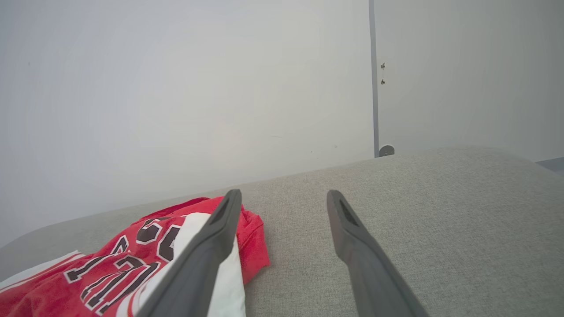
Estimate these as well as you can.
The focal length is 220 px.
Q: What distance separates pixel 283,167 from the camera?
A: roughly 0.606 m
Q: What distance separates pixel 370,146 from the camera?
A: roughly 0.574 m
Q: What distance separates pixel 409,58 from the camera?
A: roughly 0.531 m
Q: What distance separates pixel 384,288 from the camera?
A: roughly 0.061 m
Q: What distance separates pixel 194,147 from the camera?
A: roughly 0.586 m
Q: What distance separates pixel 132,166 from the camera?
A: roughly 0.616 m
